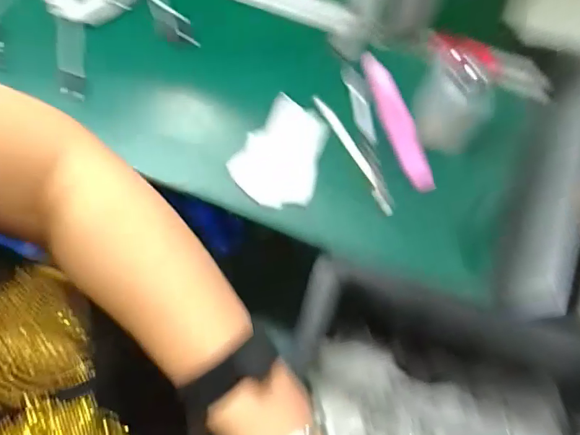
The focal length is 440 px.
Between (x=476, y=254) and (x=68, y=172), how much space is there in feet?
1.453

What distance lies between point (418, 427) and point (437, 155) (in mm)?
326

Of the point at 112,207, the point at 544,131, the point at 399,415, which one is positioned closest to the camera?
the point at 112,207

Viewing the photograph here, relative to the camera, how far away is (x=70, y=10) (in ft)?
2.019

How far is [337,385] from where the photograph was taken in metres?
0.499

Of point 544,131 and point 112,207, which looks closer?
point 112,207

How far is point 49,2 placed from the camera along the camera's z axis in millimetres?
611

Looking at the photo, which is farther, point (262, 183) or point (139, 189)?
point (262, 183)

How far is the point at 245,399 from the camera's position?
23.5 centimetres

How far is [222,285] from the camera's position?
0.897ft

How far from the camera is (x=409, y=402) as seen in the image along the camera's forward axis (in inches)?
19.89

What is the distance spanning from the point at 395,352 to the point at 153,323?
378 mm

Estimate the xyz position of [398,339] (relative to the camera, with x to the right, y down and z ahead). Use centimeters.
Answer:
(13.3, 15.0, 53.7)

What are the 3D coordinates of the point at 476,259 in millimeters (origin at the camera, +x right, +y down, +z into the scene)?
(218, 50, 511)

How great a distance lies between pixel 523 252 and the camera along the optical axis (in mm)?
505

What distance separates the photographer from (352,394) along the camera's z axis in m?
0.503

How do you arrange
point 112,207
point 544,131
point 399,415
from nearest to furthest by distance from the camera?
point 112,207
point 399,415
point 544,131

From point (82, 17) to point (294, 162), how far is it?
1.239ft

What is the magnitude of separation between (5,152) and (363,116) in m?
0.462

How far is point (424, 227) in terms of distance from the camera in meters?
0.526

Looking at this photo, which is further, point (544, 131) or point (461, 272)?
point (544, 131)

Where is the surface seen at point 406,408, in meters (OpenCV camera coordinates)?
(0.134, 0.219, 0.502)

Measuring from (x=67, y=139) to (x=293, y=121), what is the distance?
0.337m
